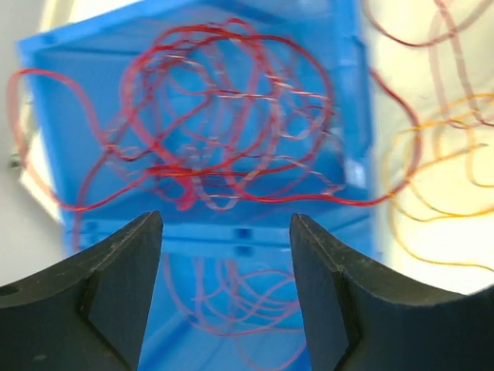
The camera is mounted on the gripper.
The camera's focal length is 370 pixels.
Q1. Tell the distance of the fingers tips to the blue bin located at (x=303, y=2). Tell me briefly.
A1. It's 6.3 inches.

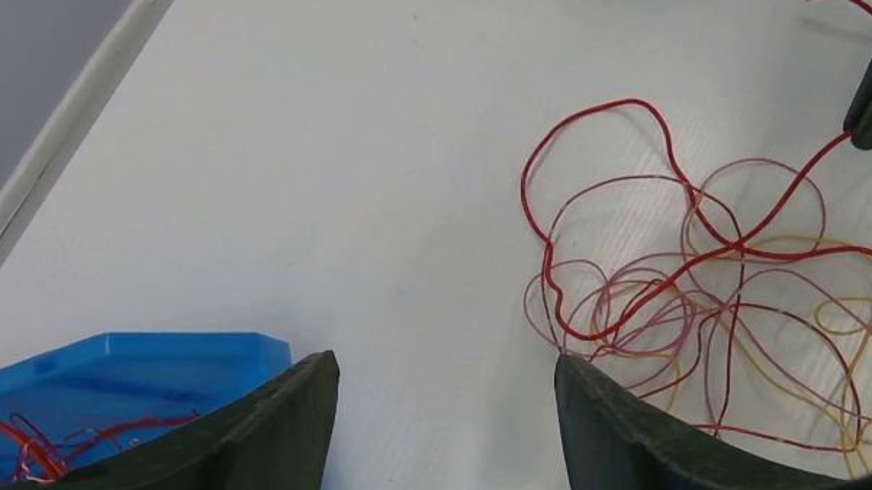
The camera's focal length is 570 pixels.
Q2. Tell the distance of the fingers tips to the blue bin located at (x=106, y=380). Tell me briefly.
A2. It's 7.5 inches.

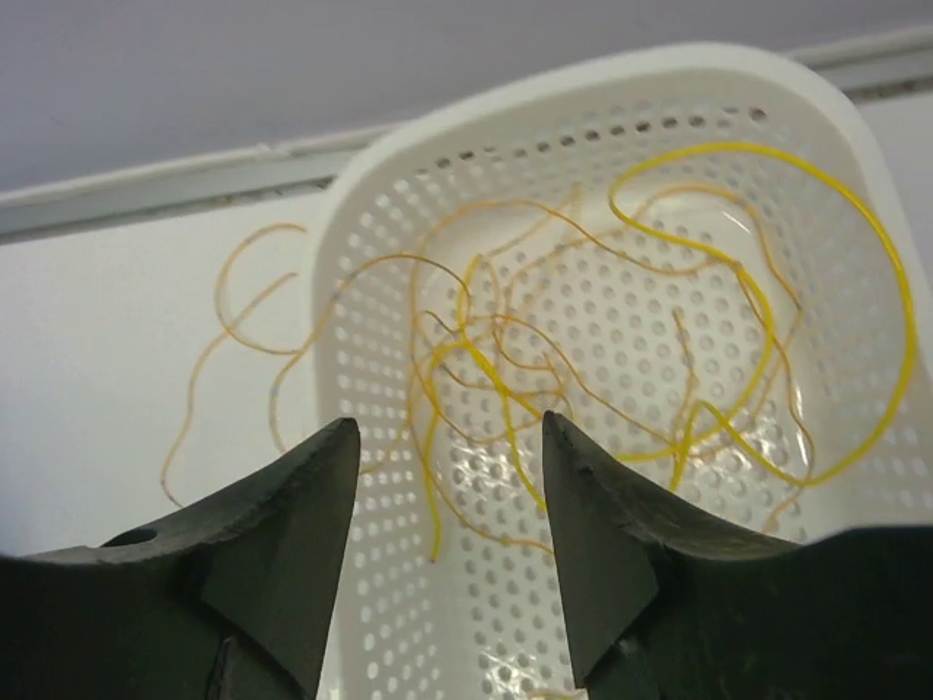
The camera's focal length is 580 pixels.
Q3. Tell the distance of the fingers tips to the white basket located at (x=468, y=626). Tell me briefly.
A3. It's 7.7 inches.

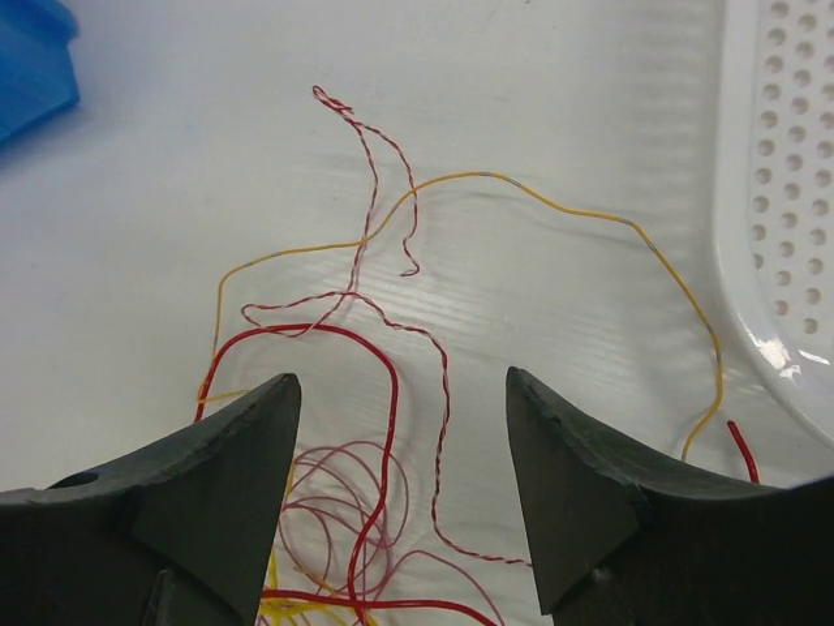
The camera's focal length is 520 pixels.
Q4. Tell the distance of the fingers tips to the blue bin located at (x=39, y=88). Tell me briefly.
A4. It's 10.8 inches.

